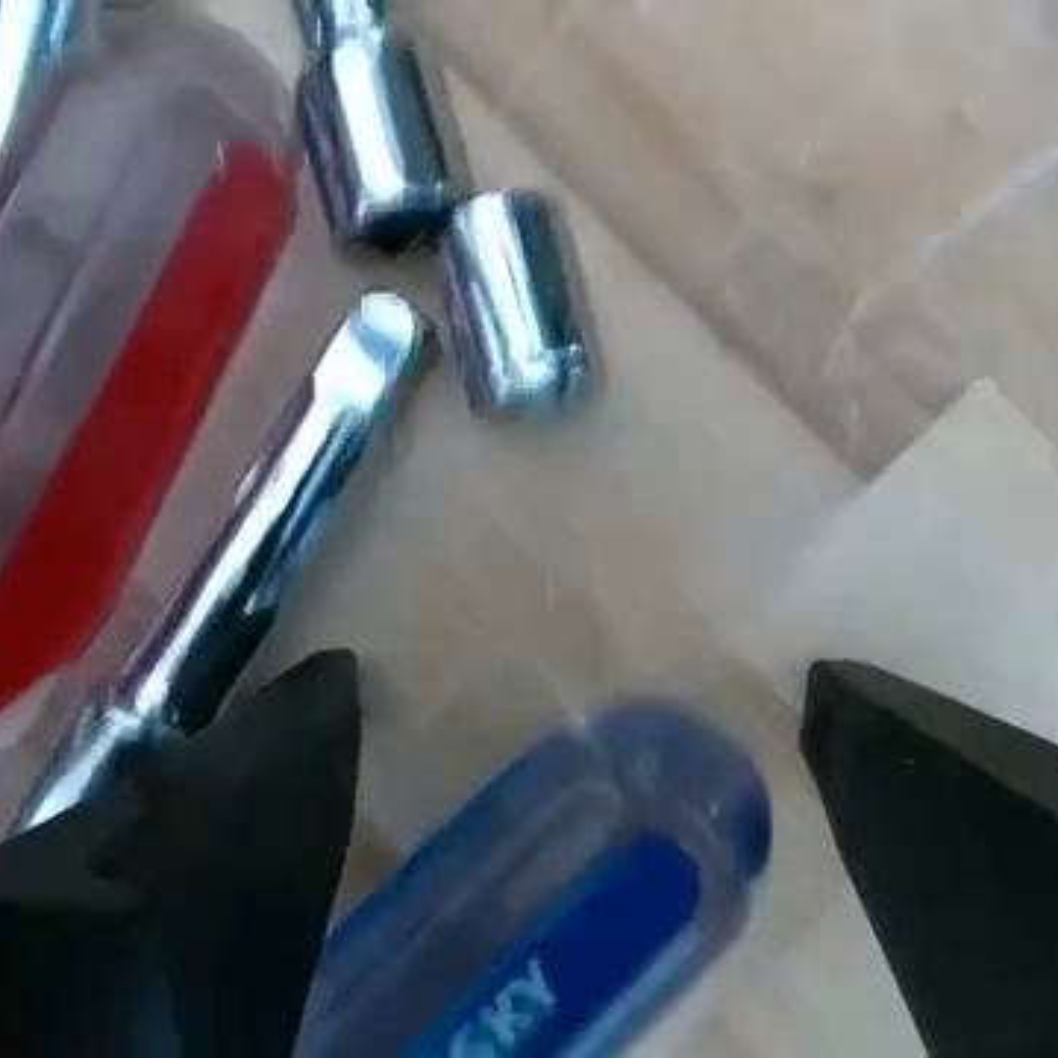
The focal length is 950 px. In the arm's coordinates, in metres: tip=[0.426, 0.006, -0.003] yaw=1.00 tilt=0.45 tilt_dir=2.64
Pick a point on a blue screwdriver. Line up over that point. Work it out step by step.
Blue screwdriver: pixel (536, 886)
Going straight down, the gripper lands at: (594, 693)
Gap right in the picture ≈ -0.007 m
Gap up in the picture ≈ -0.020 m
Picture right, in the arm's axes = (cos(yaw), sin(yaw)) = (cos(1.00), sin(1.00)) = (0.540, 0.841)
Picture up, in the arm's axes = (-sin(yaw), cos(yaw)) = (-0.841, 0.540)
Move = gap right * picture right + gap up * picture up = -0.007 * (0.540, 0.841) + (-0.020) * (-0.841, 0.540) = (0.013, -0.017) m
Target = tip + move = (0.426, 0.006) + (0.013, -0.017) = (0.439, -0.011) m
Distance to move = sqrt(0.013^2 + (-0.017)^2) = 0.021 m
Lined up already (within 0.02 m)? 0.021 >= 0.02, so no
